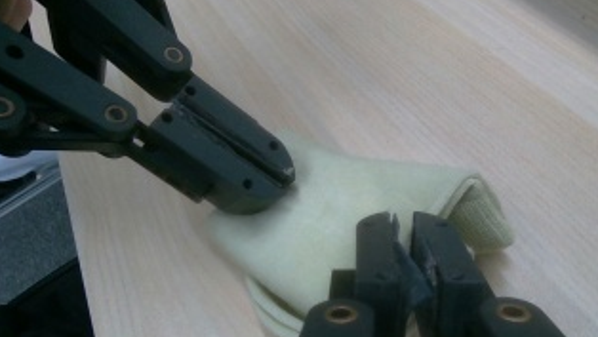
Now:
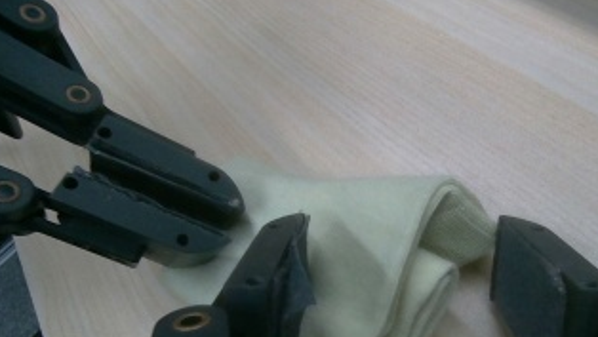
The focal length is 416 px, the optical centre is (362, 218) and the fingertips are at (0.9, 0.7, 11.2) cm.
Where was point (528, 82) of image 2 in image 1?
[558, 105]
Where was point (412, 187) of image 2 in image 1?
[441, 178]
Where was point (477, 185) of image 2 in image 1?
[498, 187]
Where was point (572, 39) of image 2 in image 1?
out of view
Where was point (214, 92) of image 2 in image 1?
[267, 71]
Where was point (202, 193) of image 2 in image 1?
[262, 158]
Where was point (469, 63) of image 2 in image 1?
[507, 81]
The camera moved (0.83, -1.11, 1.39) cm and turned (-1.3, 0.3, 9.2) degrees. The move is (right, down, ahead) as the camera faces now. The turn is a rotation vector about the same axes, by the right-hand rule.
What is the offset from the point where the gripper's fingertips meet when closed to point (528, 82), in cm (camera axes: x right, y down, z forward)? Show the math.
Match in image 1: (558, 105)
Lens distortion: small
Without the rotation = (558, 105) rotated by (1.3, -0.3, -9.2) degrees = (535, 65)
Disparity in y = 65 − 82 = -17 px
Pixels from centre = 65 − 218 = -153 px
Depth = (focal length × move down − pixels from centre × move ahead) / disparity = (416 × (-1.11) − (-153) × 1.39) / (-17) = (-461.76 − (-212.67)) / (-17) = -249.09 / (-17) = 14.7 cm
Right of the camera = (x − centre x) × depth / focal length = (528 − 362) × 14.7 / 416 = 5.9 cm
Down from the camera = (y − centre y) × depth / focal length = (82 − 218) × 14.7 / 416 = -4.8 cm
Offset = (right, down, depth) − fingertips = (5.9, -4.8, 14.7) − (0.9, 0.7, 11.2) = (5.0, -5.5, 3.5) cm
Between the fingers? no
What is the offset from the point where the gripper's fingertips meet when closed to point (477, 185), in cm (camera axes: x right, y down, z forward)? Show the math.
Match in image 1: (498, 187)
Lens distortion: small
Without the rotation = (498, 187) rotated by (1.3, -0.3, -9.2) degrees = (488, 156)
Disparity in y = 156 − 185 = -29 px
Pixels from centre = 156 − 218 = -62 px
Depth = (focal length × move down − pixels from centre × move ahead) / disparity = (416 × (-1.11) − (-62) × 1.39) / (-29) = (-461.76 − (-86.18)) / (-29) = -375.58 / (-29) = 13.0 cm
Right of the camera = (x − centre x) × depth / focal length = (477 − 362) × 13.0 / 416 = 3.6 cm
Down from the camera = (y − centre y) × depth / focal length = (185 − 218) × 13.0 / 416 = -1.0 cm
Offset = (right, down, depth) − fingertips = (3.6, -1.0, 13.0) − (0.9, 0.7, 11.2) = (2.7, -1.7, 1.8) cm
Between the fingers? no
